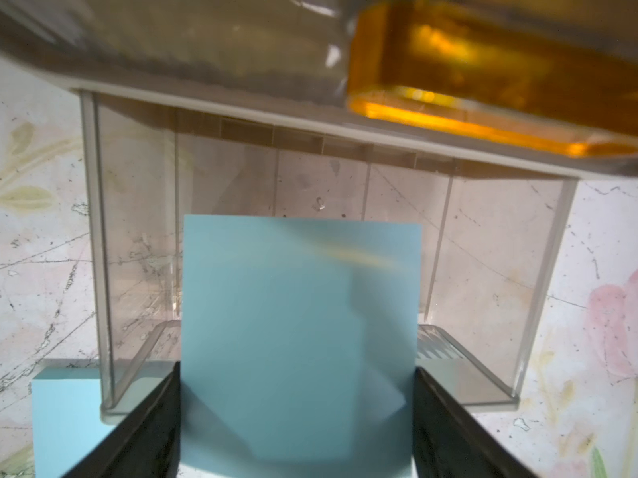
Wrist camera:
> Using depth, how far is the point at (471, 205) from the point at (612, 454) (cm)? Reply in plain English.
roughly 27.3cm
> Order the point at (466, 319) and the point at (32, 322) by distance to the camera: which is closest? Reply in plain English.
the point at (32, 322)
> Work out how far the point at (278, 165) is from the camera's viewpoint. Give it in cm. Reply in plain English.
16.5cm, roughly.
